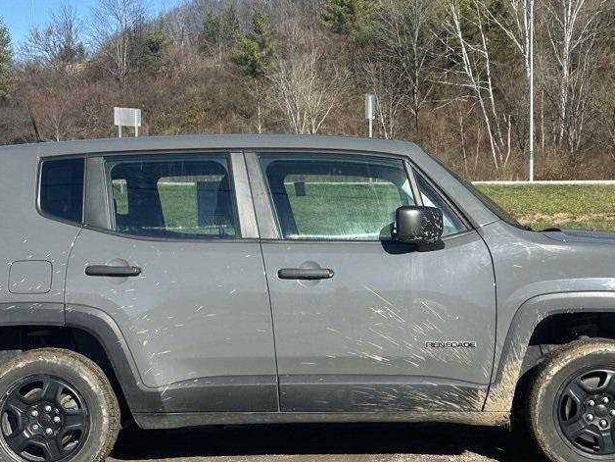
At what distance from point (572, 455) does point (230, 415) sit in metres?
1.78

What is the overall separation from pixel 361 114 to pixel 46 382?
207 feet

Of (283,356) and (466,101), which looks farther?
(466,101)

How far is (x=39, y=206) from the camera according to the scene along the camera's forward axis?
202 inches

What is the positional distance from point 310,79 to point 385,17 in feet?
47.5

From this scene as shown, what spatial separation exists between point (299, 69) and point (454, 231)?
5219 centimetres

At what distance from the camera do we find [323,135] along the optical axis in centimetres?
508

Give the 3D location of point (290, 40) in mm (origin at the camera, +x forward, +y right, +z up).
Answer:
(75765, -1319, 14744)

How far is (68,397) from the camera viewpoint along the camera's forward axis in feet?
16.7

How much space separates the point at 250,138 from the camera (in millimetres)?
5237

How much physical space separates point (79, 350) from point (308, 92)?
51.3 meters

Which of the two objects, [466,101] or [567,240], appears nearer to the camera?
[567,240]

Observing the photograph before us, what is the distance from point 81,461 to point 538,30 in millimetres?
58957

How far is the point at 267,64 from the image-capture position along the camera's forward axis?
76664 mm

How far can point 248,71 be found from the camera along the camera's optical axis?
77.4 m

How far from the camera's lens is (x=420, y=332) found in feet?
16.0

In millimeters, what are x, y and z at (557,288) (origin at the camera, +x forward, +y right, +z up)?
(4839, 1263, -291)

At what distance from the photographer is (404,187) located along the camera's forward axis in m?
5.04

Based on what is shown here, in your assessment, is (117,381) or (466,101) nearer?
(117,381)

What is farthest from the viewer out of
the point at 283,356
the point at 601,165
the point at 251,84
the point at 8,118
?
the point at 251,84

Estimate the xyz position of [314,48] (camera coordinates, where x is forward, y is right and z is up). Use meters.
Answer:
(70.78, 0.54, 13.22)

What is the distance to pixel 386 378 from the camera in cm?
490

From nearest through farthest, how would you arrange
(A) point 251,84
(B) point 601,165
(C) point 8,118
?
(B) point 601,165 → (C) point 8,118 → (A) point 251,84
